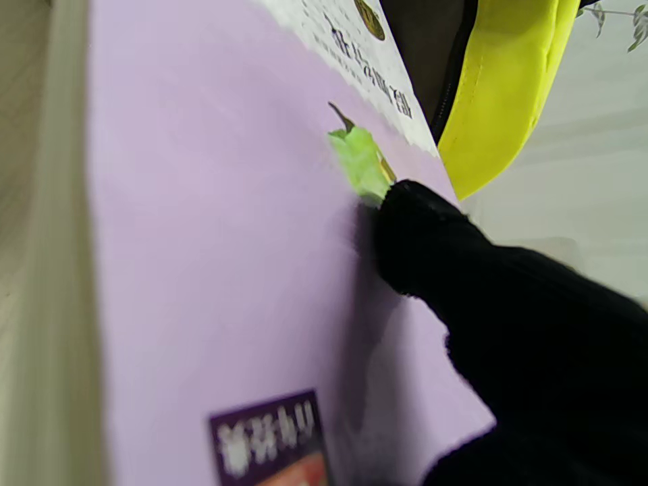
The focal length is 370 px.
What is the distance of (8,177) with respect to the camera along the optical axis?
149 mm

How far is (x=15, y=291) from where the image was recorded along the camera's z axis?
0.147 m

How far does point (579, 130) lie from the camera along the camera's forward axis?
0.596 meters

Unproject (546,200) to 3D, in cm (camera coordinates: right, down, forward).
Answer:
(35.0, -6.7, 56.5)

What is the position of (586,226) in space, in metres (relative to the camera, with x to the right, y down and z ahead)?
(0.379, -0.024, 0.516)

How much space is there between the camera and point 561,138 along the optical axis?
1.988ft

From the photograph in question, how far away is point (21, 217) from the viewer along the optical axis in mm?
152

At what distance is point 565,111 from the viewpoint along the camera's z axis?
62.7cm

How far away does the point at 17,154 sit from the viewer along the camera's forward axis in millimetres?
152

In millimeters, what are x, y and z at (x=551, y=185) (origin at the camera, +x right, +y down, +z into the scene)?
(364, -92, 574)

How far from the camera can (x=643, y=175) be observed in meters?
0.511

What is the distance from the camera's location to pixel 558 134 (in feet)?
2.012
